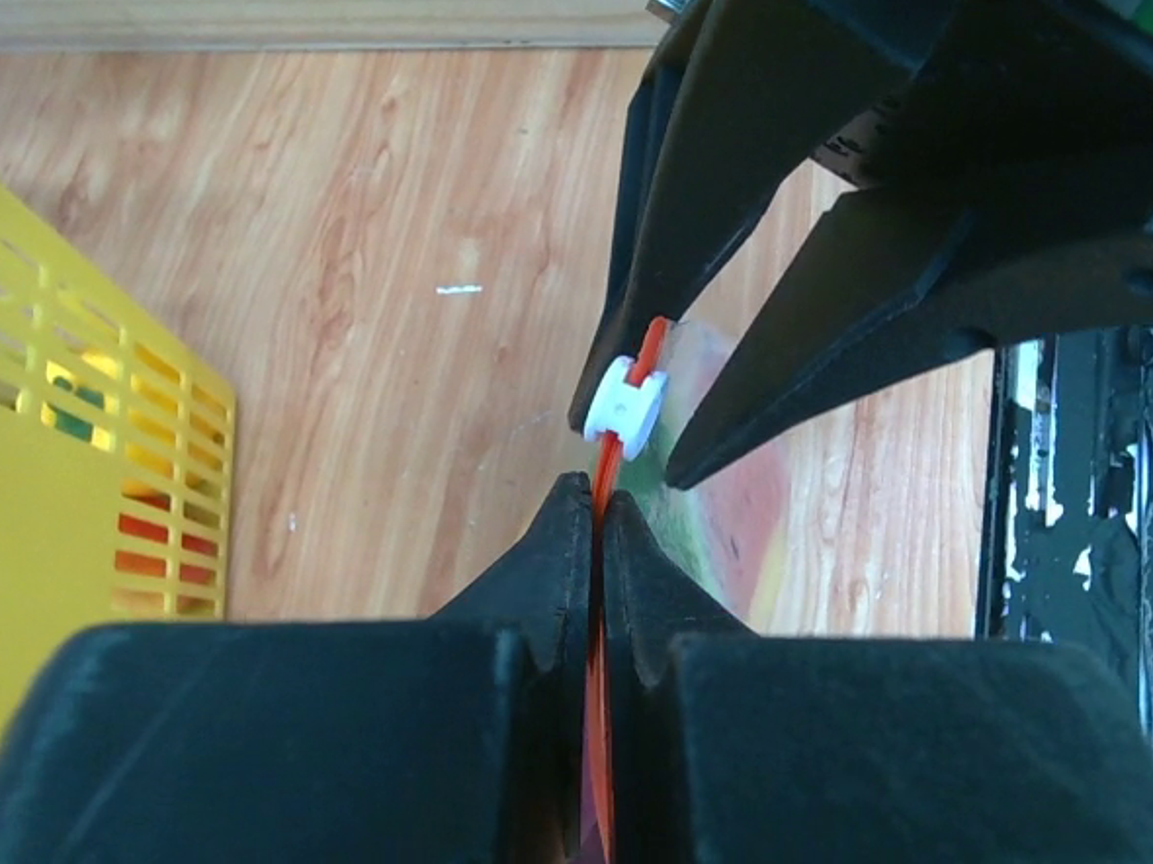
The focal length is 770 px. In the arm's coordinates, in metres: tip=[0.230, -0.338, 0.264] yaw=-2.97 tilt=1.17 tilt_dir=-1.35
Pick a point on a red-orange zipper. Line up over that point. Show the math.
Red-orange zipper: at (647, 346)
Spot straight below the gripper: (654, 583)
Error right in the image: about 0.011 m
Error up in the image: about 0.022 m
Image right, in the arm's axes = (cos(yaw), sin(yaw)) = (cos(-2.97), sin(-2.97)) = (-0.985, -0.171)
Image up, in the arm's axes = (-sin(yaw), cos(yaw)) = (0.171, -0.985)
Move = error right * image right + error up * image up = 0.011 * (-0.985, -0.171) + 0.022 * (0.171, -0.985) = (-0.007, -0.024) m
Target = tip + move = (0.230, -0.338) + (-0.007, -0.024) = (0.223, -0.362) m
Distance to move = sqrt((-0.007)^2 + (-0.024)^2) = 0.025 m
Lined up already (within 0.02 m)? 0.025 >= 0.02, so no
